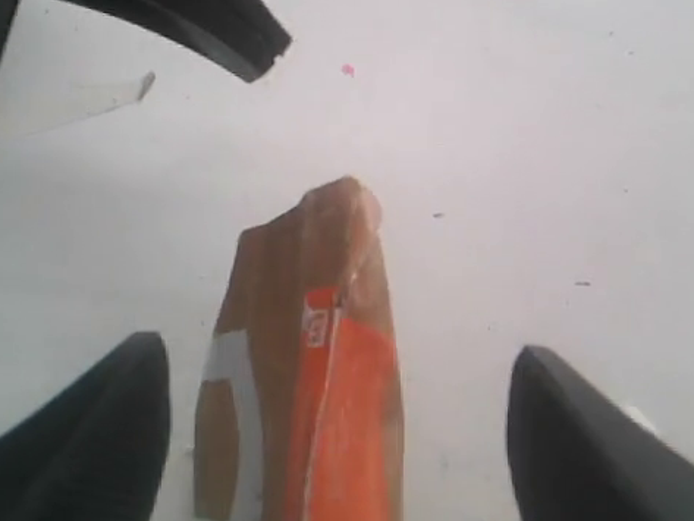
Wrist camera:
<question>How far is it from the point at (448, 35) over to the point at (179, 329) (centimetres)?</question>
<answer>Approximately 21.3 cm.</answer>
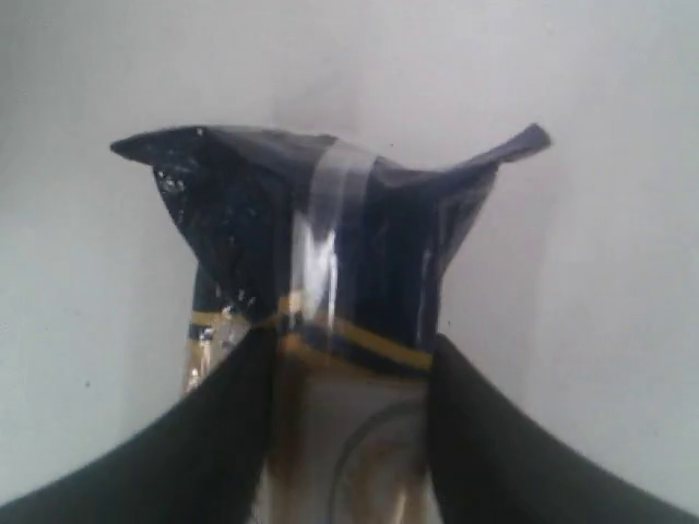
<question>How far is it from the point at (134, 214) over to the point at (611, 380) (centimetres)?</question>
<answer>Approximately 14.7 cm.</answer>
